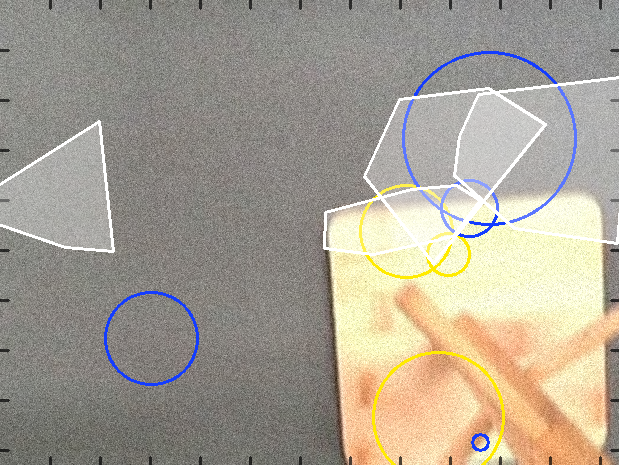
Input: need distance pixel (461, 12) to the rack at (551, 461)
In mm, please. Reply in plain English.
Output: Straight line: 311 mm.
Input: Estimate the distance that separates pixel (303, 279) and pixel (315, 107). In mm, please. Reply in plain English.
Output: Roughly 103 mm.
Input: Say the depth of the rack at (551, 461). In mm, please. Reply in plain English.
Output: Maybe 310 mm.
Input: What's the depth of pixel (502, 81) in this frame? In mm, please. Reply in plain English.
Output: 547 mm, roughly.
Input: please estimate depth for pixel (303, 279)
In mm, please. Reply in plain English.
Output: About 555 mm from the camera.
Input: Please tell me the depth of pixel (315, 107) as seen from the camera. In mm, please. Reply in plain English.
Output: I'd say 546 mm.
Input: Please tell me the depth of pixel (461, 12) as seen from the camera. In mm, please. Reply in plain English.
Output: Estimated at 544 mm.
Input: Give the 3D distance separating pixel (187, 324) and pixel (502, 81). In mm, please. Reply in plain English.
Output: It comes to 237 mm.
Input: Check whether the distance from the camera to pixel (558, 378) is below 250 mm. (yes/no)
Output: No.
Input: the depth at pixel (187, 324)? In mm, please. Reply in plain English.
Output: It's roughly 556 mm from the lens.
